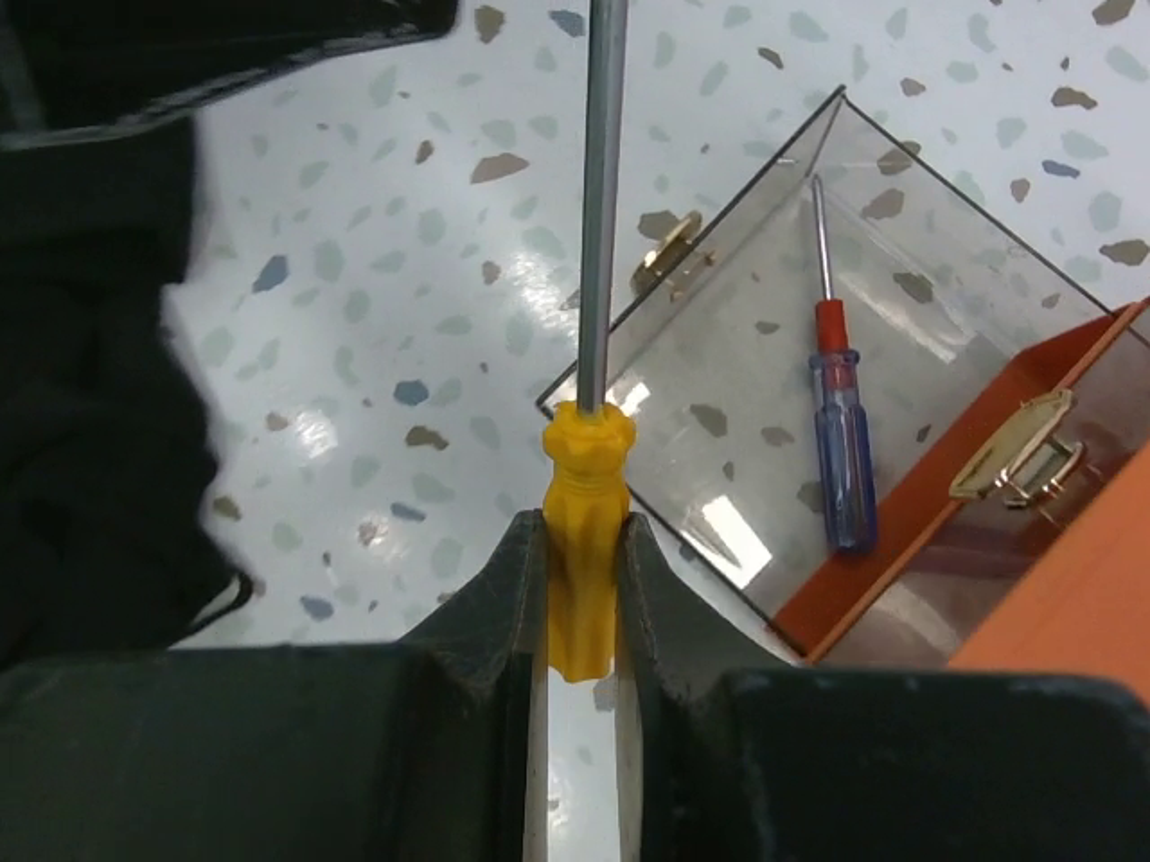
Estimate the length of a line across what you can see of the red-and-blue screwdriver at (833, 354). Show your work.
Actual size ~ 16.6 cm
Edges: (815, 176), (854, 551)
Size in the image = sqrt((854 - 815)**2 + (551 - 176)**2) = 377 px
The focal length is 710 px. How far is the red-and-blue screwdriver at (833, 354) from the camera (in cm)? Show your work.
Depth = focal length * actual size / size in the image = 710 * 16.6 / 377 = 31.3 cm
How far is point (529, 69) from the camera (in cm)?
33.2
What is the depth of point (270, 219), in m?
0.332
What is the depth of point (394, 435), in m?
0.318
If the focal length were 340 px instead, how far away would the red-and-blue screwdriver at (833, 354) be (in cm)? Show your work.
Depth = focal length * actual size / size in the image = 340 * 16.6 / 377 = 15.0 cm
